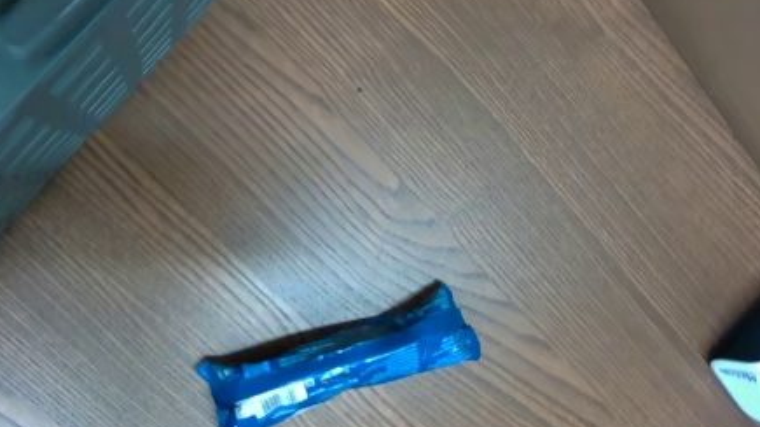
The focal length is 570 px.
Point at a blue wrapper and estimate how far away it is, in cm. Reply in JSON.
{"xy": [416, 340], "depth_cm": 40.1}
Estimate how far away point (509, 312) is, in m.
0.457
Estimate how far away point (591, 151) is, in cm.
46.4
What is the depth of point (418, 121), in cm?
42.1
